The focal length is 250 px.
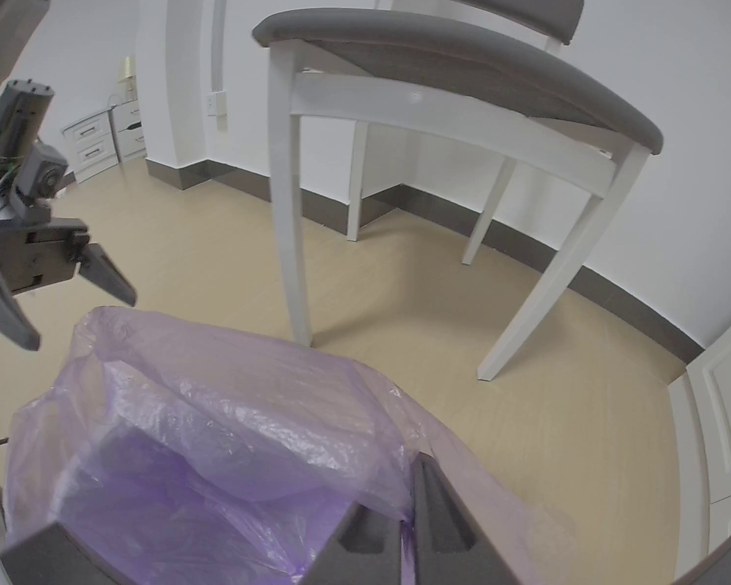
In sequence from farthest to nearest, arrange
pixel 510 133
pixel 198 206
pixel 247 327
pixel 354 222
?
pixel 198 206, pixel 354 222, pixel 247 327, pixel 510 133

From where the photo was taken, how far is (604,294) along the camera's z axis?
1.941ft

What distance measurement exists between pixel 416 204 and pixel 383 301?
466 mm

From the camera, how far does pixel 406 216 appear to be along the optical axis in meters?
0.862

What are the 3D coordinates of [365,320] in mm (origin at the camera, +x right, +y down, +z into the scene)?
(-1, 54, 503)

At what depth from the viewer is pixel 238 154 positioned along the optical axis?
0.841 m

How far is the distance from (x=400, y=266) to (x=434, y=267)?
0.094 m

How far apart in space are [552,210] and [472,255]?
0.937 feet

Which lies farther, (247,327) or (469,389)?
(247,327)

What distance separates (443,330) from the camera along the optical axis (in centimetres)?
49.5

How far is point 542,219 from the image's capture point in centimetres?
63.6

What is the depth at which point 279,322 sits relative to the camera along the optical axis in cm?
48.5

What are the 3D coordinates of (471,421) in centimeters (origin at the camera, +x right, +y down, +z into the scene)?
(16.8, 20.7, 35.2)

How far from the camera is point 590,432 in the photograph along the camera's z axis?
1.051 feet

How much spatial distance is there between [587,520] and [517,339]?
0.337 meters

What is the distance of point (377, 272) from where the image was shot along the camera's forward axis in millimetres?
621

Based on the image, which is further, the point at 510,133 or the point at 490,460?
the point at 490,460

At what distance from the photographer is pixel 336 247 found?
0.686 m

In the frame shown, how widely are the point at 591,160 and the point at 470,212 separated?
2.011ft

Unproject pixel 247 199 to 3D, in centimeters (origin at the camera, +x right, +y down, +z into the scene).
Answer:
(-43.3, -34.0, 88.3)

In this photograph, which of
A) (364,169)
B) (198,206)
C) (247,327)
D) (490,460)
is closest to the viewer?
(490,460)

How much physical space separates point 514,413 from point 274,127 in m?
0.522

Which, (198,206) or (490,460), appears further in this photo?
(198,206)
